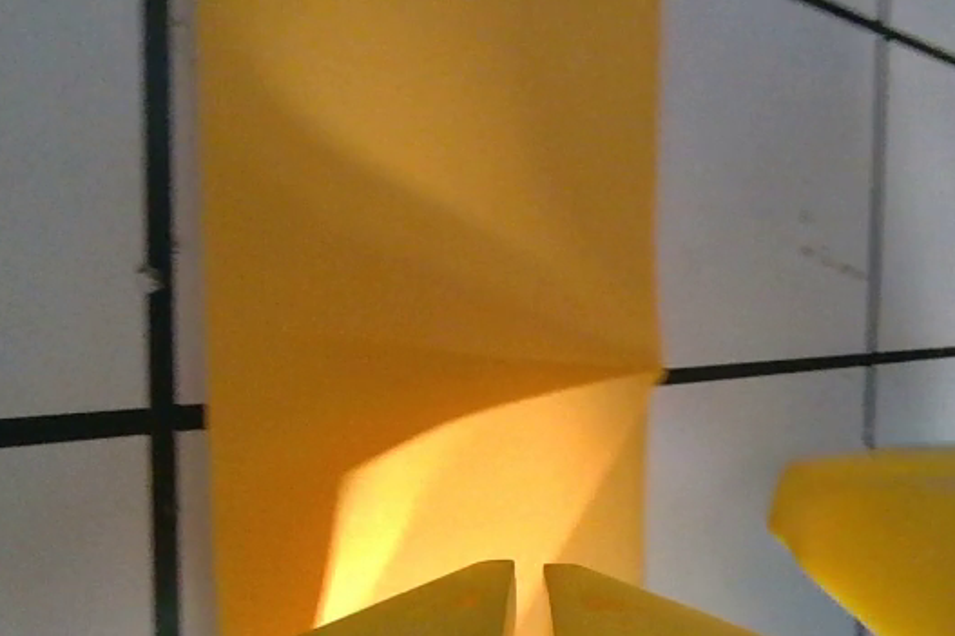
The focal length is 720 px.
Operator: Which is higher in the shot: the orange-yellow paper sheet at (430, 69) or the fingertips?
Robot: the orange-yellow paper sheet at (430, 69)
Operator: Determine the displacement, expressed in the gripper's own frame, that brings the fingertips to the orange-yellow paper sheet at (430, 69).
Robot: left 17 mm / up 58 mm / forward 68 mm
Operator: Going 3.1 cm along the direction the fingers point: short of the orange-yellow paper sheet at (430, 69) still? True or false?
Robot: true
